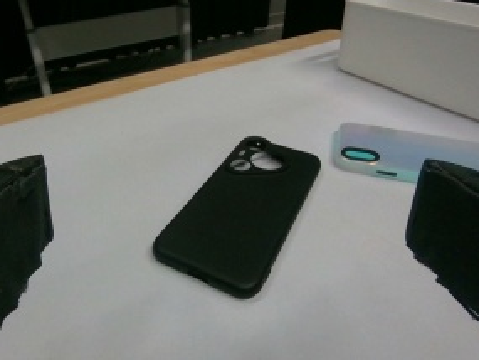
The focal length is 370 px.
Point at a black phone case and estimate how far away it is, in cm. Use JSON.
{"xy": [241, 214], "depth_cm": 26.4}
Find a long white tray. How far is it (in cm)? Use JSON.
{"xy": [452, 49], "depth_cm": 38.0}
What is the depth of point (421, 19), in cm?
39.5
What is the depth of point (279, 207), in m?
0.27
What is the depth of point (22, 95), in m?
1.83
